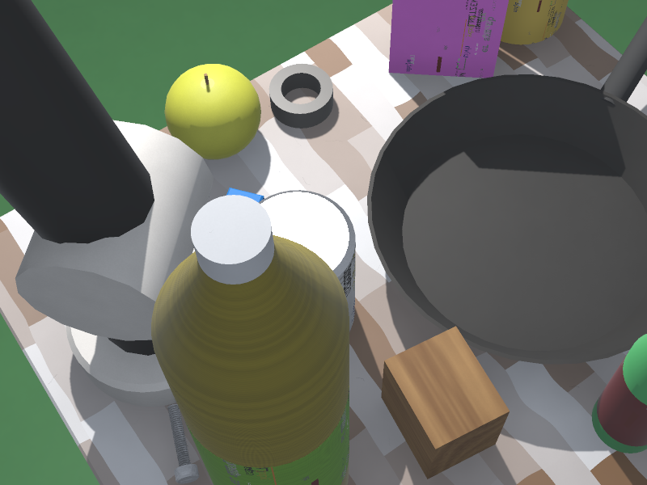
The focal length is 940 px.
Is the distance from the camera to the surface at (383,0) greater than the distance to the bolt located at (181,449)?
Yes
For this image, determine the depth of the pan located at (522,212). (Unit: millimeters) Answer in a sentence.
The z-distance from the camera to the pan located at (522,212) is 707 mm.
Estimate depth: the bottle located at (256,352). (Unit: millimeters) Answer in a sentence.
The depth of the bottle located at (256,352) is 377 mm.
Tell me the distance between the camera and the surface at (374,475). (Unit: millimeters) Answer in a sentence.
The range from the camera to the surface at (374,475) is 614 mm.
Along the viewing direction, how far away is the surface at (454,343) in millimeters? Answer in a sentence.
Measured from the camera, the surface at (454,343) is 590 mm away.
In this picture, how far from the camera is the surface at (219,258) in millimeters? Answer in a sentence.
In camera coordinates, the surface at (219,258) has a depth of 342 mm.
